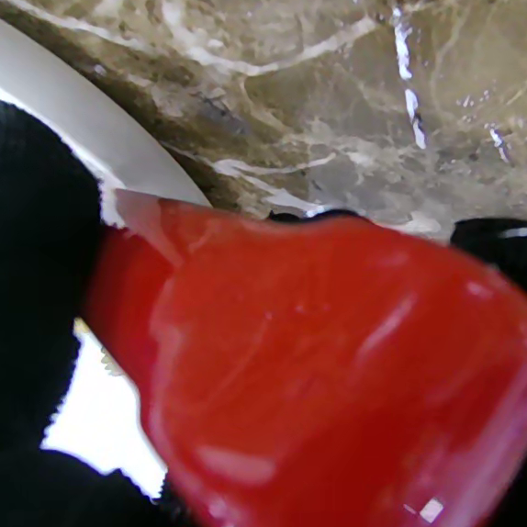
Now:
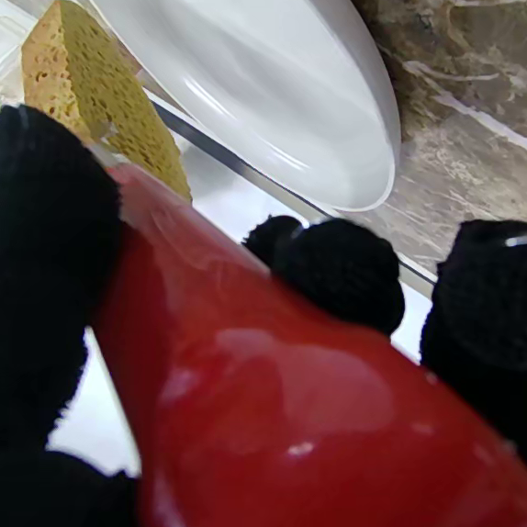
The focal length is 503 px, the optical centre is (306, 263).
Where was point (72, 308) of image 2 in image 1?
on the gripper
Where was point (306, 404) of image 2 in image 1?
moved
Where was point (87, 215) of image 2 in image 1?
on the gripper
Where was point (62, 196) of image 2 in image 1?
on the gripper
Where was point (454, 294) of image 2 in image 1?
on the gripper
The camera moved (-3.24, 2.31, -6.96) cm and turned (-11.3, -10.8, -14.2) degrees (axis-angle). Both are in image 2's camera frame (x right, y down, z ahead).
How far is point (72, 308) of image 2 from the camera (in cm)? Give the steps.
In image 1: it moves with the camera, so can't triangulate
Depth by eye ≈ 6.9 cm
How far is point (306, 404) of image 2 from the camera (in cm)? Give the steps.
In image 1: it moved, so can't triangulate
Depth by eye ≈ 6.2 cm
